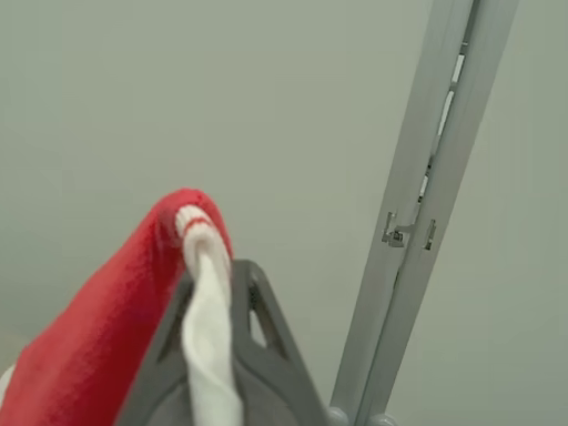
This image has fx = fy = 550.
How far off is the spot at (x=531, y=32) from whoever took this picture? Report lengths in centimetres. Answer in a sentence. Measured from the camera, the spot at (x=531, y=32) is 53.8 cm away.
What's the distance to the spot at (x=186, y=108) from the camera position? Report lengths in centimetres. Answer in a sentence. From the lens, the spot at (x=186, y=108) is about 65.2 cm away.
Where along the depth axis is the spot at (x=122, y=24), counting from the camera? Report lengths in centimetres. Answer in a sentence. The spot at (x=122, y=24) sits 65.6 cm from the camera.
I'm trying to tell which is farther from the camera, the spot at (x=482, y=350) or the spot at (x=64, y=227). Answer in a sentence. Between the spot at (x=482, y=350) and the spot at (x=64, y=227), the more distant from the lens is the spot at (x=64, y=227).
